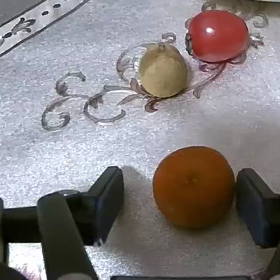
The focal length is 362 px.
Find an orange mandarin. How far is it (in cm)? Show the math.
Position in the image: (194, 186)
Edge pixels: (154, 199), (234, 178)
Size in pixels = √((234 - 154)² + (199 - 178)²) = 83 px
Physical size ≈ 3.3 cm
Distance from the camera = focal length × physical size / size in pixels = 362 × 3.3 / 83 = 14.4 cm
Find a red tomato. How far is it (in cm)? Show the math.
Position in the image: (218, 36)
Edge pixels: (187, 38), (249, 35)
Size in pixels = √((249 - 187)² + (38 - 35)²) = 62 px
Physical size ≈ 3.4 cm
Distance from the camera = focal length × physical size / size in pixels = 362 × 3.4 / 62 = 19.9 cm
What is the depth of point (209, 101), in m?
0.190
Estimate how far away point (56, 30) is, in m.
0.228
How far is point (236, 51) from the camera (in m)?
0.193
